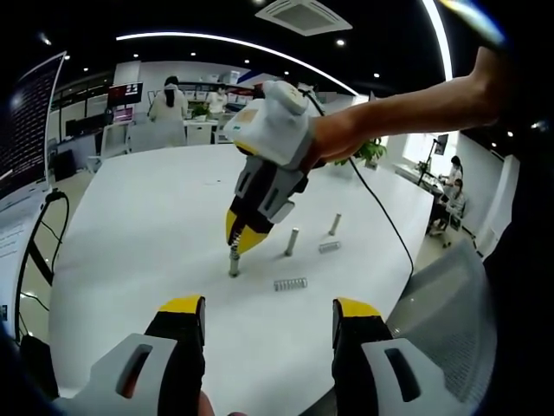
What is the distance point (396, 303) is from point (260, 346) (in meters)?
0.258

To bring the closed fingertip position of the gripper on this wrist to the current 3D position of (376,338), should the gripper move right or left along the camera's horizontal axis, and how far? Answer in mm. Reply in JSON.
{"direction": "right", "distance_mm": 42}

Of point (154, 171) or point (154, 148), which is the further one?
point (154, 148)

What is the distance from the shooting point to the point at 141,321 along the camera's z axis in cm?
16.8

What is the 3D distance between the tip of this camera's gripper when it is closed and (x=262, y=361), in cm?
12.7

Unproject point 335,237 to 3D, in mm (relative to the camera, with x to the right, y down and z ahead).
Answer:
(150, 51, 416)

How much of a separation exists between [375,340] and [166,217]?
426 millimetres

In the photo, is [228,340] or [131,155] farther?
[131,155]

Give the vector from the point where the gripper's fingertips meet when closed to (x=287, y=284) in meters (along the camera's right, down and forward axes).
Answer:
(0.021, 0.050, 0.161)

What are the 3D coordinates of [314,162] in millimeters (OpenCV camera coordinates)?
(48, -61, 198)

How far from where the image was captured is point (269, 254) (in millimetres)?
336

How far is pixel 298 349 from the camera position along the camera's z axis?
0.187m

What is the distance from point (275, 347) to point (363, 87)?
6.537 metres

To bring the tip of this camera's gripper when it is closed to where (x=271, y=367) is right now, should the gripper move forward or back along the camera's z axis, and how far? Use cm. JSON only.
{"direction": "forward", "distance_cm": 4.6}

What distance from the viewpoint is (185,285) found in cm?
24.1

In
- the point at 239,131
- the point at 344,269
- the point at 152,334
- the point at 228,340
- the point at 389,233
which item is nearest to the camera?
the point at 152,334

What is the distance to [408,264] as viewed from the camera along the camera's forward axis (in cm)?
36.2

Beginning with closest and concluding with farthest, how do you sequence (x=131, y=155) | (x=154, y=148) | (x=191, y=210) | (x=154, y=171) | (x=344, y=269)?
(x=344, y=269), (x=191, y=210), (x=154, y=171), (x=131, y=155), (x=154, y=148)

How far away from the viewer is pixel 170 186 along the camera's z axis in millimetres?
499

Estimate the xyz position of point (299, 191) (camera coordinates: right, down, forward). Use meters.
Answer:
(0.030, -0.028, 0.203)

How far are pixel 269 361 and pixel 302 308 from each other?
9.7 cm

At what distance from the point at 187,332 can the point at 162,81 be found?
6128mm

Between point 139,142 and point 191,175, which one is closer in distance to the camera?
point 191,175

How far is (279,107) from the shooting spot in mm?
131

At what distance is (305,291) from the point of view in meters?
0.274

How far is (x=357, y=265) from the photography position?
0.342 meters

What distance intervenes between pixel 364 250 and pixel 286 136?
35.0 cm
